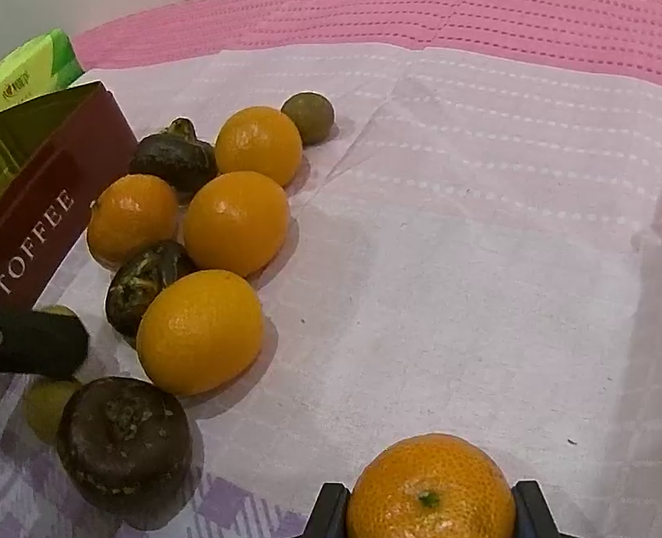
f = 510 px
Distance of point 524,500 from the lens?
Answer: The camera is 9.2 cm from point 524,500.
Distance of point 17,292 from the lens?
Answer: The camera is 21.2 cm from point 17,292.
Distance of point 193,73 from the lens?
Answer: The camera is 33.8 cm from point 193,73.
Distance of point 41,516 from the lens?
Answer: The camera is 14.5 cm from point 41,516.
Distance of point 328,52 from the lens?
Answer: The camera is 29.9 cm from point 328,52.
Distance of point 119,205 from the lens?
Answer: The camera is 18.8 cm from point 119,205.
